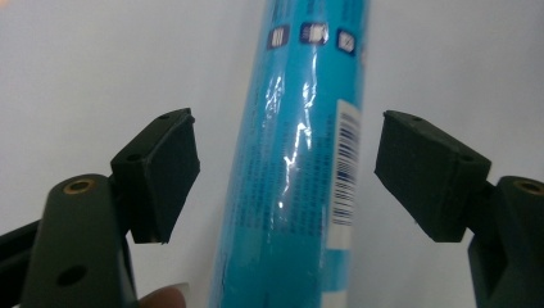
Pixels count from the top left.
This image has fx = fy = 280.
Nearer to camera: the spot at <530, 100>, or the spot at <181, 137>? Answer in a sentence. Between the spot at <530, 100> and the spot at <181, 137>, the lens is nearest to the spot at <181, 137>.
Can you tell how far the spot at <203, 282> is from the camera (inches)? Answer in a sentence. The range from the camera to the spot at <203, 282> is 5.9 in.
Please tell me the depth of the spot at <508, 28> as seen from the camera. Answer in inches. Answer in a sentence. By my estimate, the spot at <508, 28> is 8.0 in from the camera.
